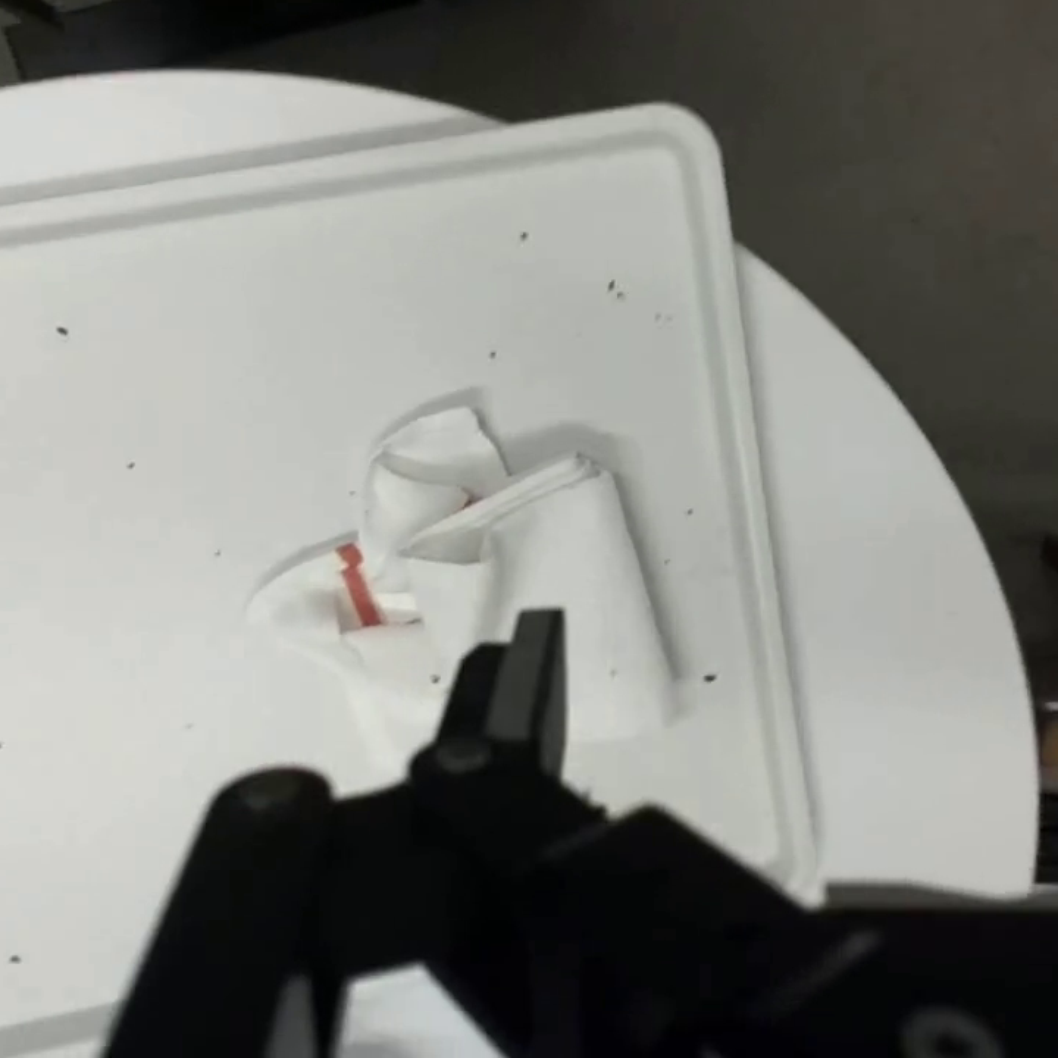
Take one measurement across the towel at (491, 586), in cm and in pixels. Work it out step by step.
Physical size: about 19.0 cm
Edges: (287, 641), (633, 548)
Apparent size = sqrt((633 - 287)^2 + (641 - 548)^2) = 358 px
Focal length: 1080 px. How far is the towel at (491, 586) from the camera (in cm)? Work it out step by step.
Depth = focal length * physical size / apparent size = 1080 * 19.0 / 358 = 57.3 cm
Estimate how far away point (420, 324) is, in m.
0.543
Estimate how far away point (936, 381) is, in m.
1.376
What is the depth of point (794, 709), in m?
0.622
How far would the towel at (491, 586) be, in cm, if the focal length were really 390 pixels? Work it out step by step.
Depth = focal length * physical size / apparent size = 390 * 19.0 / 358 = 20.7 cm
